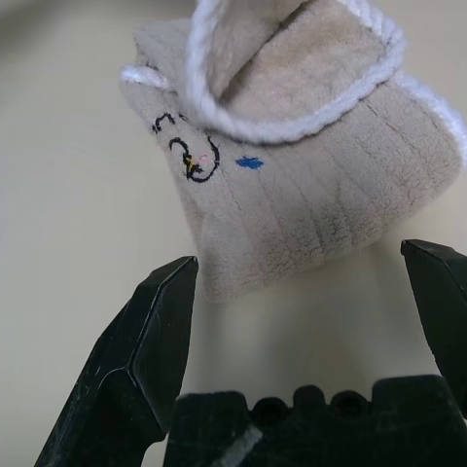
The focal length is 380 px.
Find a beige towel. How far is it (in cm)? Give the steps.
Position in the image: (305, 165)
Endpoints: (170, 168), (406, 75)
Size in the image = √((406 − 170)² + (168 − 75)²) = 254 px
Physical size ≈ 12.2 cm
Distance from the camera = focal length × physical size / size in the image = 380 × 12.2 / 254 = 18.3 cm
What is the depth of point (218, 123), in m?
0.171
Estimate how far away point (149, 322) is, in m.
0.089
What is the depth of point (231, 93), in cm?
18.5
